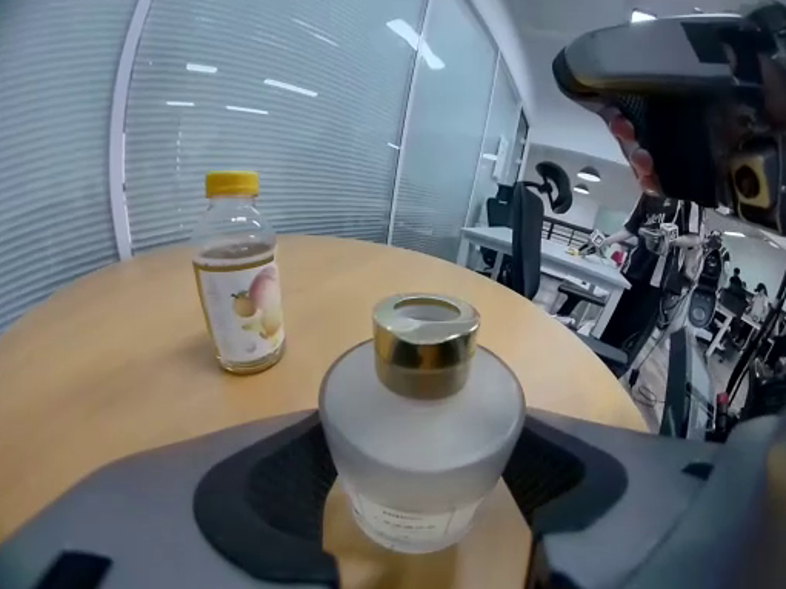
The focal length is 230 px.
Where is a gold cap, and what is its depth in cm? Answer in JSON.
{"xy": [425, 336], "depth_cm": 4.9}
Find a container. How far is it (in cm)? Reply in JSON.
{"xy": [233, 240], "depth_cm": 13.9}
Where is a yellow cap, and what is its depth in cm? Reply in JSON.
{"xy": [220, 183], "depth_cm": 12.2}
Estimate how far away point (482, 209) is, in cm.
237.8
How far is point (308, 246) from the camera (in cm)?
56.9
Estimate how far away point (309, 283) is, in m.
0.37
